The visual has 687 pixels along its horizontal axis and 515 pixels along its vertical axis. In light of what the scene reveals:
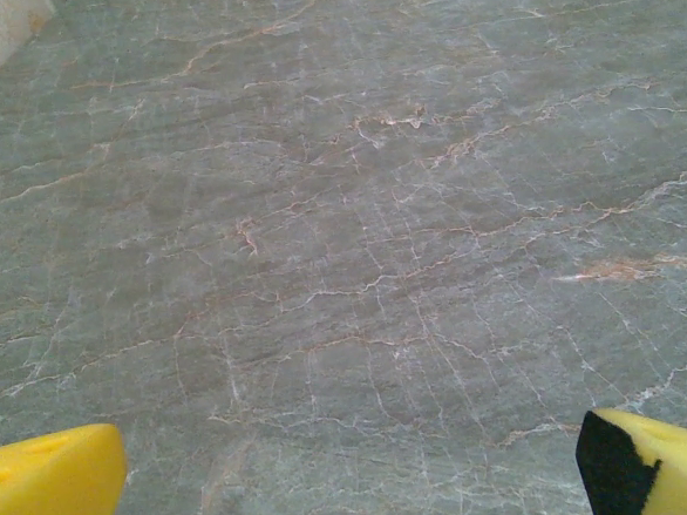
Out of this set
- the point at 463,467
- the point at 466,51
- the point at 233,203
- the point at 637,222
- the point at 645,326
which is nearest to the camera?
the point at 463,467

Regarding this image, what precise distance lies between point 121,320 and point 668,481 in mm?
186

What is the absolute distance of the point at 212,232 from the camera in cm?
21.5

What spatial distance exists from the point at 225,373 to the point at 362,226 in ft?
0.281

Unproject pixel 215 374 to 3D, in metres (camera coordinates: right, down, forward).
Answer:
(-0.048, 0.044, 0.171)

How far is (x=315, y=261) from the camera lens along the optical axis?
199 millimetres

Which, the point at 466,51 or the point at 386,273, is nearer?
the point at 386,273

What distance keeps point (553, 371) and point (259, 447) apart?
10.5cm

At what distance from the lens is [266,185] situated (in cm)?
23.0

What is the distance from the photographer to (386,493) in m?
0.141

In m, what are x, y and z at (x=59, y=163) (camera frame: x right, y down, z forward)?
(-0.160, -0.053, 0.258)

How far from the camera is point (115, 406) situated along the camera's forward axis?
6.59 inches

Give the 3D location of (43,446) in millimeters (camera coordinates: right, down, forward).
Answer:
(-52, 32, 78)

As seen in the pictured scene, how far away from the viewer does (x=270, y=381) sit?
0.549 feet

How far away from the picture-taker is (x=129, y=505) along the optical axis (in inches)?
5.76

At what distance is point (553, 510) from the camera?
5.28 inches

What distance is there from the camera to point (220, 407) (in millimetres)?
163

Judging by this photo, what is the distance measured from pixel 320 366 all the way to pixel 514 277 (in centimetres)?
8.4

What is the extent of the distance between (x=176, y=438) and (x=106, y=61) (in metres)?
0.281

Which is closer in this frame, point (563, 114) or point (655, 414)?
point (655, 414)

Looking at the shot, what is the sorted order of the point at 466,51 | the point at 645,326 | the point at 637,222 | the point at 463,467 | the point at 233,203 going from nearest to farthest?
the point at 463,467 < the point at 645,326 < the point at 637,222 < the point at 233,203 < the point at 466,51

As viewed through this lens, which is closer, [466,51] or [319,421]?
[319,421]

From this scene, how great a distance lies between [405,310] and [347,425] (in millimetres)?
49
